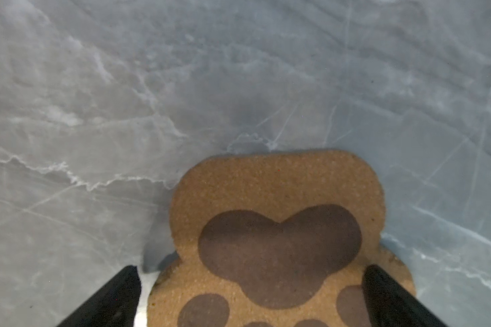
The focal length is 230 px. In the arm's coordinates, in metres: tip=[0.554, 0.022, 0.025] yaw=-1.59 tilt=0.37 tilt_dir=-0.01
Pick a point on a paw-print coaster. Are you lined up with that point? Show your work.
Paw-print coaster: at (275, 232)
Going straight down, the gripper lands at: (252, 274)
Error right in the picture: about 0.010 m
Error up in the picture: about 0.017 m
Picture right, in the arm's axes = (cos(yaw), sin(yaw)) = (cos(-1.59), sin(-1.59)) = (-0.019, -1.000)
Picture up, in the arm's axes = (-sin(yaw), cos(yaw)) = (1.000, -0.019)
Move = error right * picture right + error up * picture up = 0.010 * (-0.019, -1.000) + 0.017 * (1.000, -0.019) = (0.017, -0.010) m
New position = tip + move = (0.554, 0.022) + (0.017, -0.010) = (0.571, 0.012) m
Length of the move = sqrt(0.017^2 + (-0.010)^2) = 0.01972 m
Lined up (within 0.02 m)? 0.01972 < 0.02, so yes
